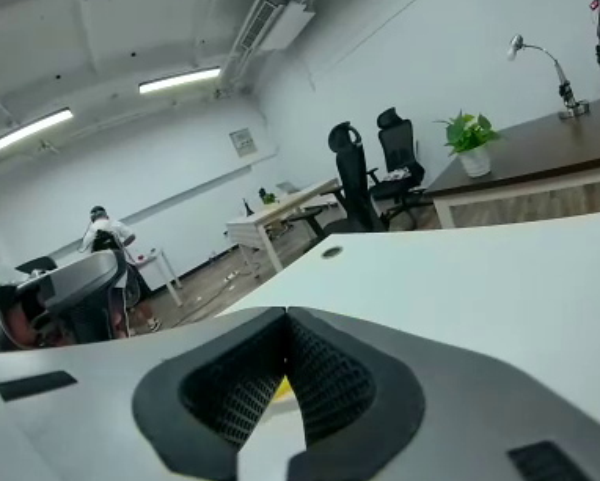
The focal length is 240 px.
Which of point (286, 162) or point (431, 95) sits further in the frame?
point (286, 162)

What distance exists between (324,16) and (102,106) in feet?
12.45

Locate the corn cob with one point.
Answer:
(281,390)

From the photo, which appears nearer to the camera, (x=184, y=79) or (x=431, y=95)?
(x=431, y=95)

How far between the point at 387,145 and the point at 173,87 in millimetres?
3710

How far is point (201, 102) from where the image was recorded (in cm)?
405.8

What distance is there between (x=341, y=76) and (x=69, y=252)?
5.29 m

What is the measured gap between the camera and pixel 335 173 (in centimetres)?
396.0

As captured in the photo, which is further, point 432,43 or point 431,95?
point 431,95

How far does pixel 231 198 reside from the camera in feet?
14.98

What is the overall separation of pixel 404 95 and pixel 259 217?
7.278 feet

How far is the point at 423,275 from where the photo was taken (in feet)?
1.36

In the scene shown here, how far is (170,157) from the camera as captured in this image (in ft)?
12.75

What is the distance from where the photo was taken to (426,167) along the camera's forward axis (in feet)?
8.79

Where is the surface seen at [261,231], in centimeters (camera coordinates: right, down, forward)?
(-32.1, -6.8, 196.8)

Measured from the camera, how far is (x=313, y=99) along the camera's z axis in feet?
11.29

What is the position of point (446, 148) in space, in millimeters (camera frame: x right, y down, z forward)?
(1710, -988, 2356)

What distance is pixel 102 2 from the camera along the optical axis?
3.892 ft
